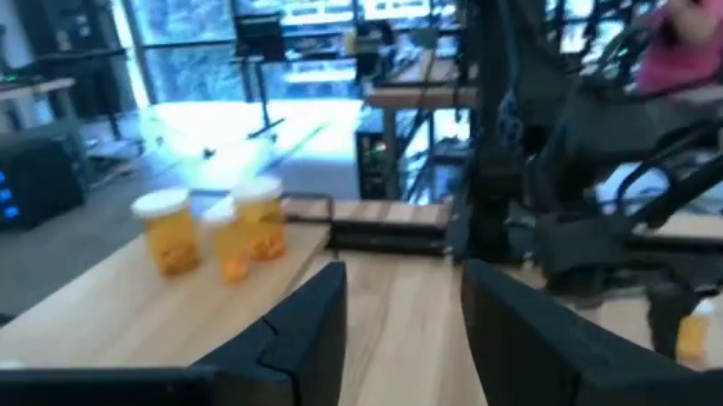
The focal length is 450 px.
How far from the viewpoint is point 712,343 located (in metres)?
0.465

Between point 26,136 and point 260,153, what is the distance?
1584mm

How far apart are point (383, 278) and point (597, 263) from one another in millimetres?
336

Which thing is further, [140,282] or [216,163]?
[216,163]

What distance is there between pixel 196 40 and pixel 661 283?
478.5 cm

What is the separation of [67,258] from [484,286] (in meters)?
2.809

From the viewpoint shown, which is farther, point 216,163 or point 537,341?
point 216,163

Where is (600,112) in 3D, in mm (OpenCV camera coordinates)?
(172, -65, 321)

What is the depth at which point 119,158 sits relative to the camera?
3.863m

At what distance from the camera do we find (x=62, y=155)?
2940mm

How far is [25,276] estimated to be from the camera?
224.7cm

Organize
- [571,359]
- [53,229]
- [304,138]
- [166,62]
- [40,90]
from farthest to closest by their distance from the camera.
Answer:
[166,62] > [304,138] > [40,90] > [53,229] > [571,359]

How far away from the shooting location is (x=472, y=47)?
0.536 meters

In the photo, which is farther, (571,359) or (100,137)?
(100,137)

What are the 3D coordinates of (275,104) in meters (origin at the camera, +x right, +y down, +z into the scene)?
(-0.830, -0.955, 4.333)

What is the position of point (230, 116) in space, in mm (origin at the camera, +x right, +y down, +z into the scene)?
(-1311, -861, 4463)

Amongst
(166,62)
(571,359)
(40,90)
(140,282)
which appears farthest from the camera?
(166,62)

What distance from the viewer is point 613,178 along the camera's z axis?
0.372 metres

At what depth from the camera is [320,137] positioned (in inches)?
156.37

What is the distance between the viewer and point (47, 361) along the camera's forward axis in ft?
0.961

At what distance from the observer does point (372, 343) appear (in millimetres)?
504

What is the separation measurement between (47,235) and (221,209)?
2.925 m

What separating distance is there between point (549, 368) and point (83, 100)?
4.178 meters
